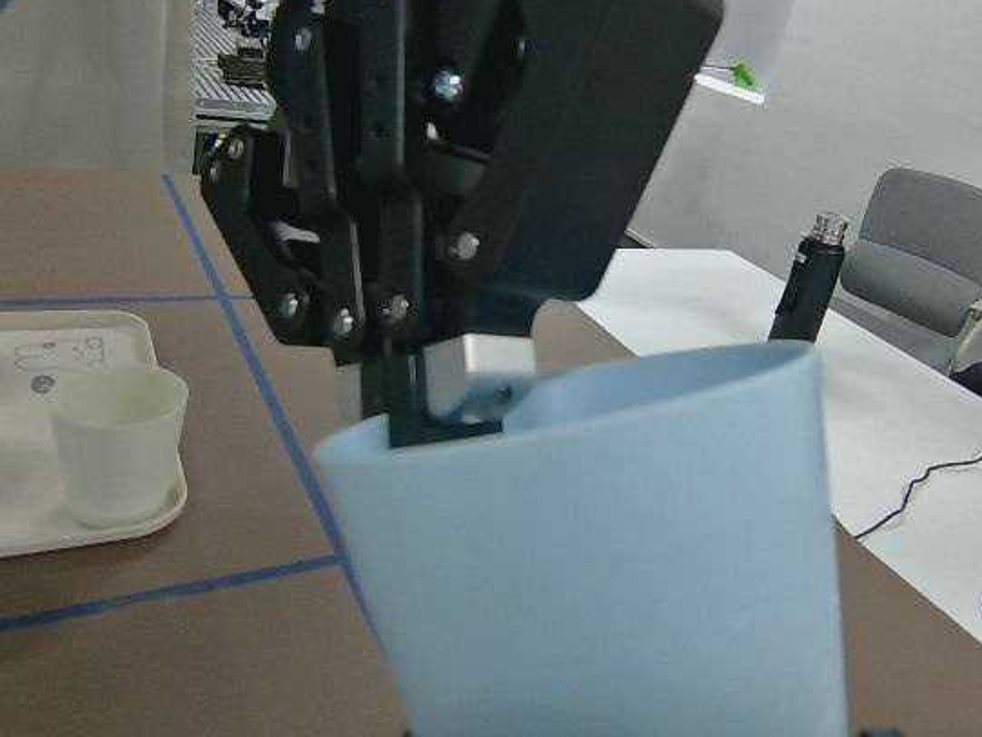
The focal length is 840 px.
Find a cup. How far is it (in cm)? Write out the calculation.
Position in the image: (106, 454)
Edges: (116, 368), (127, 524)
Span in the image = sqrt((127 - 116)**2 + (524 - 368)**2) = 156 px
Real span ~ 9.9 cm
Distance = focal length * real span / span in the image = 840 * 9.9 / 156 = 53.3 cm
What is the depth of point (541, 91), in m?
0.140
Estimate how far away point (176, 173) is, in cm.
171.7
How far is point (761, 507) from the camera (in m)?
0.120
